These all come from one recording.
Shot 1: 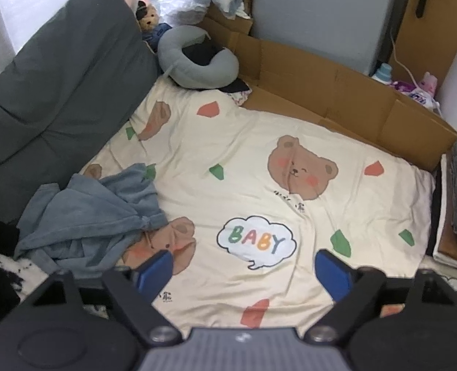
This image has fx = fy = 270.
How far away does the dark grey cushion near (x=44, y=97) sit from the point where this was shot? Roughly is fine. Around 56 cm.
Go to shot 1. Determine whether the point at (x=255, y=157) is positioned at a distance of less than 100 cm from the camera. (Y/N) Y
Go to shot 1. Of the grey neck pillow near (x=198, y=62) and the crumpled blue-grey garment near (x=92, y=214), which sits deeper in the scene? Probably the grey neck pillow.
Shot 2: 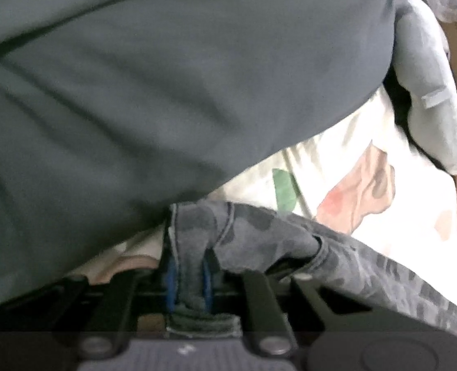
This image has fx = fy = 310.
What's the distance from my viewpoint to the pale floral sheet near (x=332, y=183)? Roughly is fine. It's 35 cm away.
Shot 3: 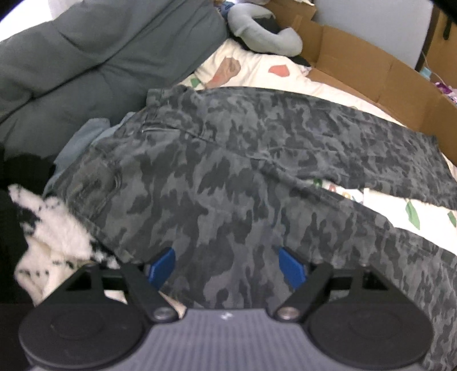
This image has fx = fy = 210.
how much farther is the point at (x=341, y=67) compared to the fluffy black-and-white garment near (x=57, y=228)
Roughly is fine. Just about 38 cm.
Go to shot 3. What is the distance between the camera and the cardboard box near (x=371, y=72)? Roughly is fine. Depth: 53 cm.
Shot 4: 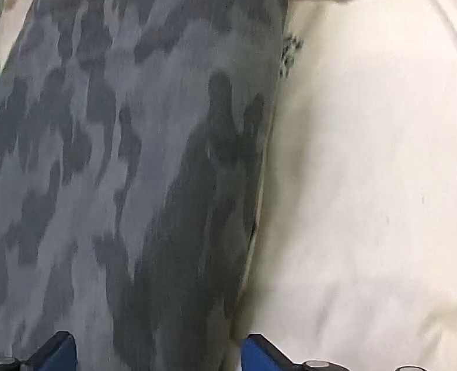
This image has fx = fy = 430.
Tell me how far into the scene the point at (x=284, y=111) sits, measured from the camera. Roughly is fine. The camera is 20 cm from the point at (x=284, y=111).
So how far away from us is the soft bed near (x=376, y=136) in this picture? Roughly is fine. Somewhere near 17 cm.
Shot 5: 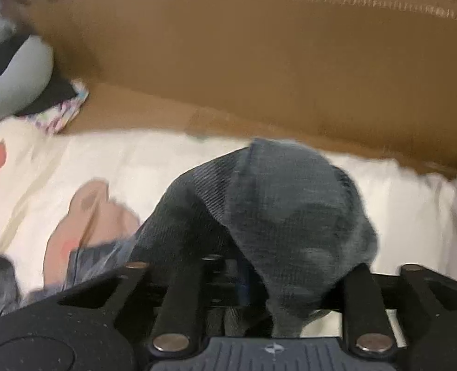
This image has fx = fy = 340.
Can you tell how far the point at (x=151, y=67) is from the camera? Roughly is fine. Estimated at 52 cm.
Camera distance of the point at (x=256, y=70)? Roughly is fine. Somewhere near 39 cm.
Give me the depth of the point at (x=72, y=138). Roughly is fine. 53 cm or so.
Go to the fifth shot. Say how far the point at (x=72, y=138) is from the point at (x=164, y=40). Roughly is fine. About 23 cm.
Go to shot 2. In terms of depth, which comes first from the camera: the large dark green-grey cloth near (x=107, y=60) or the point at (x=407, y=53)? That's the large dark green-grey cloth near (x=107, y=60).
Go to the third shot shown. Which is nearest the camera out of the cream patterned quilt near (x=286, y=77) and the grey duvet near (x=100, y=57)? I'd say the grey duvet.
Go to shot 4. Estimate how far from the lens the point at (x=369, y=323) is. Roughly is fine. That's 15 cm.
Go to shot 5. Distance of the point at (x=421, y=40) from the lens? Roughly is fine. About 23 cm from the camera.
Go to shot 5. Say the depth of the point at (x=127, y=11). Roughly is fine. Somewhere near 45 cm.
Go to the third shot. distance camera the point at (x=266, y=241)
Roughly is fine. 32 cm, roughly.
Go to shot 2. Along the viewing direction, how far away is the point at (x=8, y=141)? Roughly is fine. 11 cm.
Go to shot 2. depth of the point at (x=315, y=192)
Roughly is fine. 33 cm, roughly.
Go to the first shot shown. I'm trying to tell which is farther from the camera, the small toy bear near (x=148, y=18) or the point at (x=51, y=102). The small toy bear near (x=148, y=18) is more distant.
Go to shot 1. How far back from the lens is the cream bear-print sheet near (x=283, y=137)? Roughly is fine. It's 81 cm away.
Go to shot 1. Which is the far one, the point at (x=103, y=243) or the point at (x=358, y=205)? That's the point at (x=358, y=205).
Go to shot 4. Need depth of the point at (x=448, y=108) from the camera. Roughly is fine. It's about 16 cm away.
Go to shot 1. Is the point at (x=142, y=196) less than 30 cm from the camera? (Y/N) N
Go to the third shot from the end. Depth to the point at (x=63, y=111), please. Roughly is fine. Depth: 35 cm.
